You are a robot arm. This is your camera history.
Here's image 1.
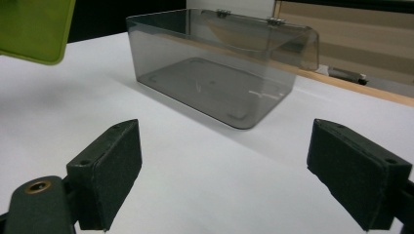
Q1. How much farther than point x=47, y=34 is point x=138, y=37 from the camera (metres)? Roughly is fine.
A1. Point x=138, y=37 is farther by 0.06 m.

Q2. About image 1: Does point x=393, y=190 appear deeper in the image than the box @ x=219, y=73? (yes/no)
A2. No.

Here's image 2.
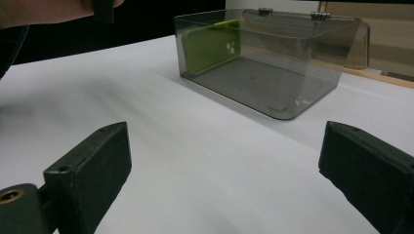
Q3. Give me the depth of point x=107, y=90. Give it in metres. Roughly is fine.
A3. The camera is 0.35 m from point x=107, y=90.

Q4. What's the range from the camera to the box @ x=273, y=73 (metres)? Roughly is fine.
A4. That's 0.23 m.

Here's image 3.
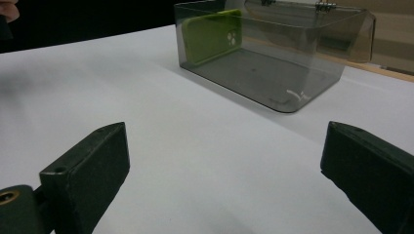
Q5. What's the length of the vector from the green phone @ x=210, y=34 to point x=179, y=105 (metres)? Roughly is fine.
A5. Best guess: 0.10 m.

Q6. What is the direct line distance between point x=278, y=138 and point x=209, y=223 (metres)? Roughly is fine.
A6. About 0.11 m apart.

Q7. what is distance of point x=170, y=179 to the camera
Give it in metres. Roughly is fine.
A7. Approximately 0.18 m.

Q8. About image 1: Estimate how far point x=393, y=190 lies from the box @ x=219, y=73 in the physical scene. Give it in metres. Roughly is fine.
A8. The distance is about 0.19 m.

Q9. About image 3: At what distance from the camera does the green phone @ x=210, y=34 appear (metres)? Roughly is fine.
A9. Approximately 0.28 m.

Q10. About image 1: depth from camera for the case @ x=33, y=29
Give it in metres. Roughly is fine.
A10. Maybe 0.23 m.

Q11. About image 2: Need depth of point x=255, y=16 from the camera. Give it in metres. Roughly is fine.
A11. I'd estimate 0.41 m.

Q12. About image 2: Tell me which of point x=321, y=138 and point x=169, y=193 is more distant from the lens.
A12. The farther one is point x=321, y=138.

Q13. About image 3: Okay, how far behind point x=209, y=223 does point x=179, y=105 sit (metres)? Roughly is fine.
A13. That's about 0.13 m.

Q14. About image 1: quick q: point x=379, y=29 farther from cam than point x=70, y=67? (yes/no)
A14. Yes.

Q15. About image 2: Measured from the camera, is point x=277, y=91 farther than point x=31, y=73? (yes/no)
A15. No.

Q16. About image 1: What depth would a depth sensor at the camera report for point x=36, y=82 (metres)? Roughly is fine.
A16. Roughly 0.34 m.

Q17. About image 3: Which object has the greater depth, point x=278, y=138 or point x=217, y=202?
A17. The farther one is point x=278, y=138.

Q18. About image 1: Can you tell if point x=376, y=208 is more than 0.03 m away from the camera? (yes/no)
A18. Yes.

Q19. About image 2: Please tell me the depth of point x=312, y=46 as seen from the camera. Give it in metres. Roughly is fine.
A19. Roughly 0.21 m from the viewpoint.

